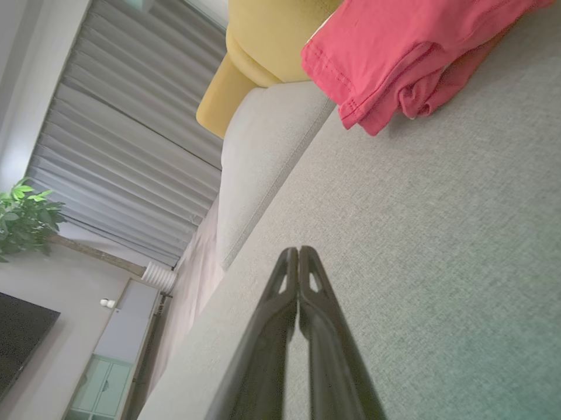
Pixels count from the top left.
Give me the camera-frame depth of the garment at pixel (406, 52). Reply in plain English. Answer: The range from the camera to the garment at pixel (406, 52) is 18.6 cm.
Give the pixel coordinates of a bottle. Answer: I can't tell, because I don't see any bottle.
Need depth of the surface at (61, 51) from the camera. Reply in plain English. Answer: Along the camera's viewing axis, the surface at (61, 51) is 313.1 cm out.
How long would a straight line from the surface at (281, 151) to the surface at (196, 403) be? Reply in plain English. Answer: The distance from the surface at (281, 151) to the surface at (196, 403) is 52.5 cm.
